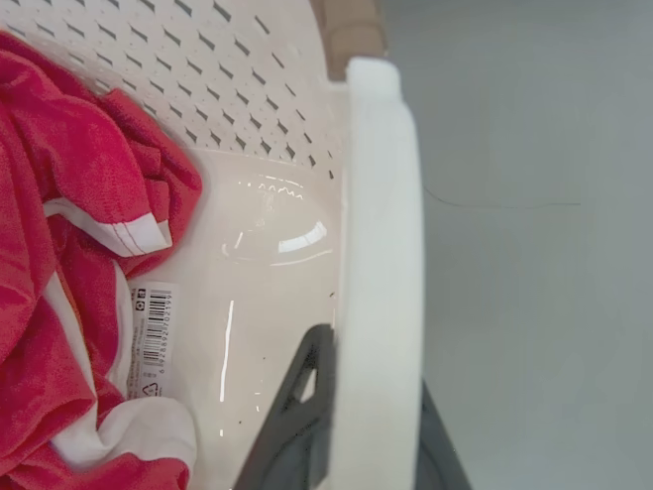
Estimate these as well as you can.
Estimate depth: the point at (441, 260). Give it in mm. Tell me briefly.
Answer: In camera coordinates, the point at (441, 260) has a depth of 216mm.
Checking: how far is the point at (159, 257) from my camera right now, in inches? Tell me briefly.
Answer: The estimated depth of the point at (159, 257) from the camera is 9in.
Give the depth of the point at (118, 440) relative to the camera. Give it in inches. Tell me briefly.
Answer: Measured from the camera, the point at (118, 440) is 8in away.
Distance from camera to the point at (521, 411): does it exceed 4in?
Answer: yes
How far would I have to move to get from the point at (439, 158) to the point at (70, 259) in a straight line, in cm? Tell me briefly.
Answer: The direct distance between the point at (439, 158) and the point at (70, 259) works out to 17cm.
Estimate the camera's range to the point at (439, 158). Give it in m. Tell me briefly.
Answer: Seen from the camera, the point at (439, 158) lies at a depth of 0.22m.
